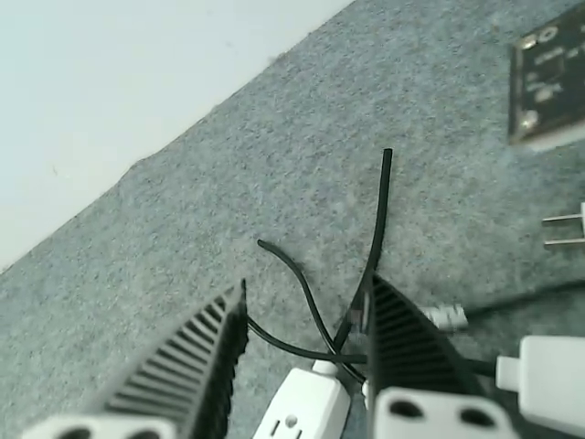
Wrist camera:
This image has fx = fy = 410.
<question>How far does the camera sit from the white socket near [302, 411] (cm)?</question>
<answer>17 cm</answer>
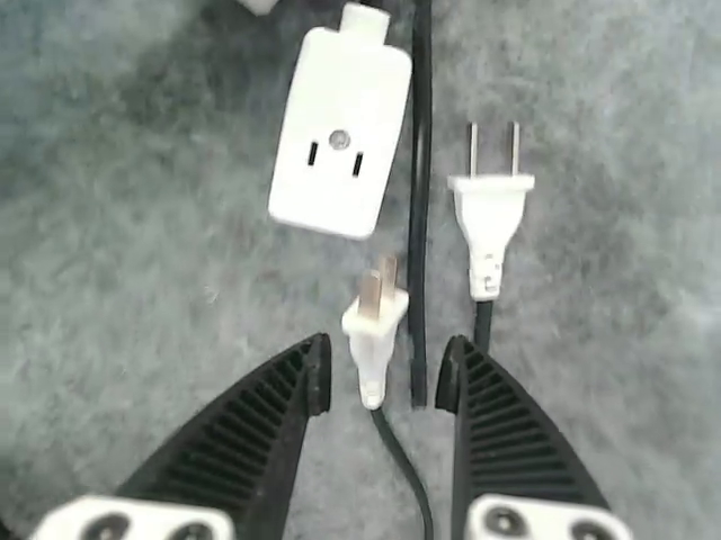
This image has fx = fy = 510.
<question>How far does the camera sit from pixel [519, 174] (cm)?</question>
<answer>16 cm</answer>
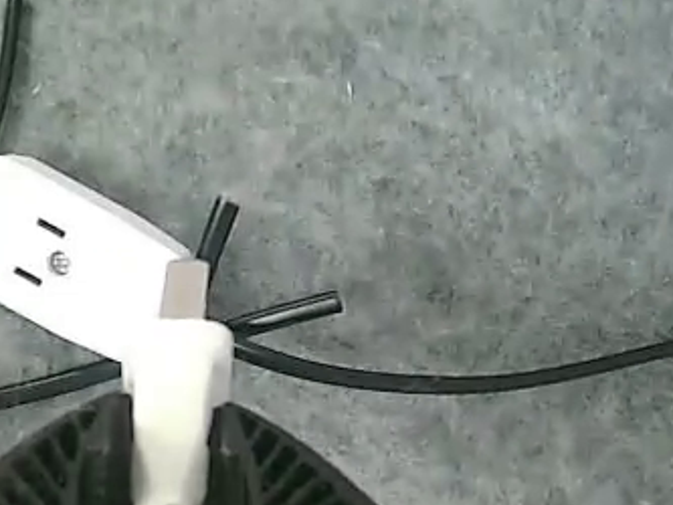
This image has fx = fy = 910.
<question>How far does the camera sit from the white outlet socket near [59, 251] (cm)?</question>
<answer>19 cm</answer>
